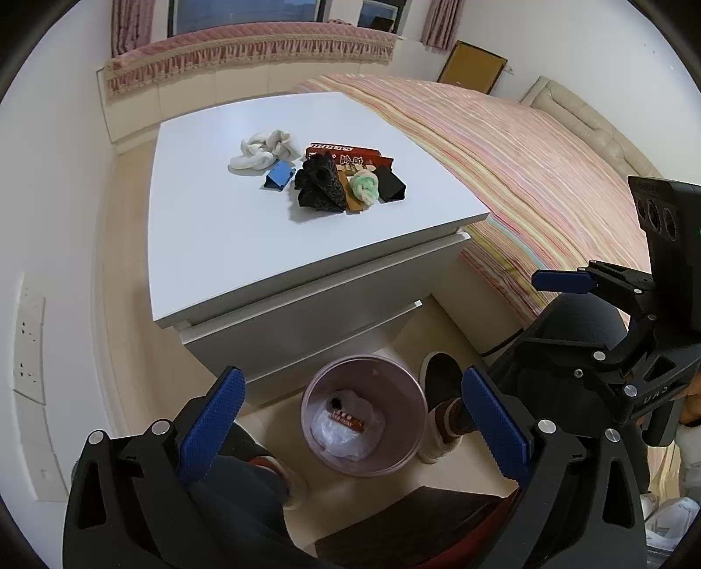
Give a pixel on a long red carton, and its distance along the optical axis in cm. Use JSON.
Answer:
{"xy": [346, 156], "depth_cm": 25.8}

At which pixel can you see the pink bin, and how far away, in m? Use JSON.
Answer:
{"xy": [412, 438], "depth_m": 0.405}

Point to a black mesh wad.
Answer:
[320, 184]

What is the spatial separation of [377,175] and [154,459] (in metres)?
0.27

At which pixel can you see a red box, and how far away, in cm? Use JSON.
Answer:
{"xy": [348, 419], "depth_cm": 55.3}

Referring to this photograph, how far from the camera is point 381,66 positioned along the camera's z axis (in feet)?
4.75

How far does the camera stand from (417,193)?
0.858 ft

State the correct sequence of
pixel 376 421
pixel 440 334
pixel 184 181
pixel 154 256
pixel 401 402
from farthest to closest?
pixel 440 334 → pixel 376 421 → pixel 401 402 → pixel 184 181 → pixel 154 256

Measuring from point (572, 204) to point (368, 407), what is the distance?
777 millimetres

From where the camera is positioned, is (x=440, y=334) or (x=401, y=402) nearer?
(x=401, y=402)

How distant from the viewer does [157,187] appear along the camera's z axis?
0.683 ft

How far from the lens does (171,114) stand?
1.01 metres

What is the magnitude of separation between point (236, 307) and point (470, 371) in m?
0.18

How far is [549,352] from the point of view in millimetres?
109

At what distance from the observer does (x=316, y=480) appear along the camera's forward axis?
1.593 ft

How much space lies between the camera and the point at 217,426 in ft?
0.26

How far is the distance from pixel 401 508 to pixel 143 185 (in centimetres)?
146.9

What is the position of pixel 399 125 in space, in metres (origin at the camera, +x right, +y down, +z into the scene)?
(0.117, -0.439, 0.586)

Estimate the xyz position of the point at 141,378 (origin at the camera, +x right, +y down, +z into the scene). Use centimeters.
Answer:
(-55.0, 21.4, 51.5)

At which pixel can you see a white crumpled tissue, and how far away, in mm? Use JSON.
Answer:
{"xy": [262, 151], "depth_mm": 226}

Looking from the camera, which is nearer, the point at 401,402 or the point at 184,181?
the point at 184,181

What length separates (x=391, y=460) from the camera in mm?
391

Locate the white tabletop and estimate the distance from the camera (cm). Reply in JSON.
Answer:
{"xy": [219, 228], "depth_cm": 19.3}
